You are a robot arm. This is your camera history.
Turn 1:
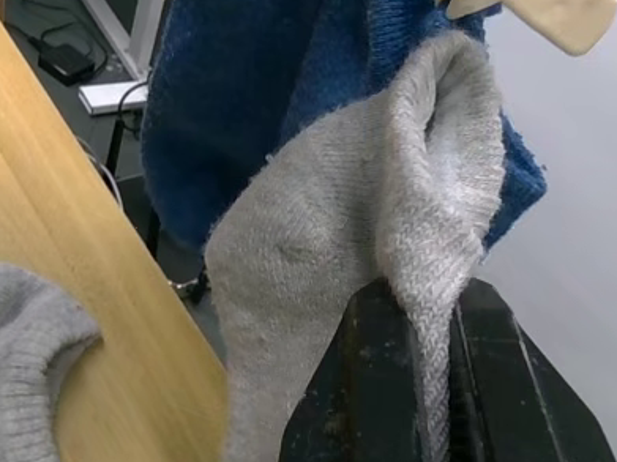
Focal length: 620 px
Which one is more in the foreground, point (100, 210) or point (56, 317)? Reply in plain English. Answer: Point (56, 317), it seems.
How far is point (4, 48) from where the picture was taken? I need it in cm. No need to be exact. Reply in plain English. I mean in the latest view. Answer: Roughly 32 cm.
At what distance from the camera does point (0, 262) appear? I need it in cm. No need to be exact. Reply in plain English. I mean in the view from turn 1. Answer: It's 24 cm away.
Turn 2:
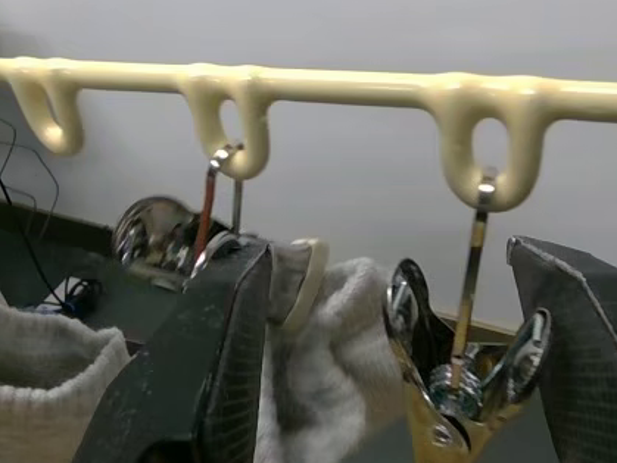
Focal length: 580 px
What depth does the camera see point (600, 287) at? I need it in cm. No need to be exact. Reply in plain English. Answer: Depth: 8 cm.
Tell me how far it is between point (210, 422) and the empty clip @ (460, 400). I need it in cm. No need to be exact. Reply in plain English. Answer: The distance is about 5 cm.
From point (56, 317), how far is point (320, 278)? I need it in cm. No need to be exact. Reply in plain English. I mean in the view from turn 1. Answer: Approximately 15 cm.
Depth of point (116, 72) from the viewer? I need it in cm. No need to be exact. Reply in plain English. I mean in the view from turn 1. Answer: Depth: 126 cm.
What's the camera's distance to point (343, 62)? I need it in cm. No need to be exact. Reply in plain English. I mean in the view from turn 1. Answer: The depth is 13 cm.
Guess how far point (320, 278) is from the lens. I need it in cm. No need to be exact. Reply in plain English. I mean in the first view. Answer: Its depth is about 10 cm.
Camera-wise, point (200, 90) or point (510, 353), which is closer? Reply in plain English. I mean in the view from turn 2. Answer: It's point (510, 353).
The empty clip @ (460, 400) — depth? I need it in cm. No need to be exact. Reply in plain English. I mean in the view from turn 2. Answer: The empty clip @ (460, 400) sits about 10 cm away.
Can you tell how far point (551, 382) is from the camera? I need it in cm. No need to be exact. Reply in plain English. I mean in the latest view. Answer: It's about 9 cm away.
